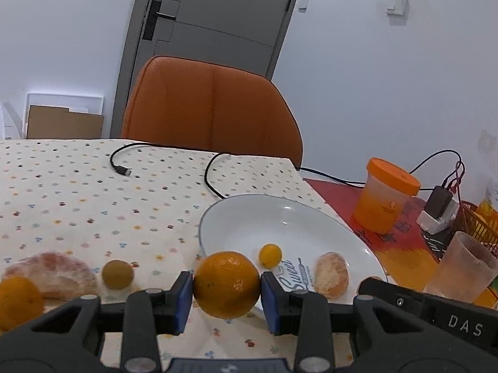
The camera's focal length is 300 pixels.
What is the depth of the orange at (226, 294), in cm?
14.8
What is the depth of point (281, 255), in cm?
29.6
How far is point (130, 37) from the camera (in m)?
1.295
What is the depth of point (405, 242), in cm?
46.1
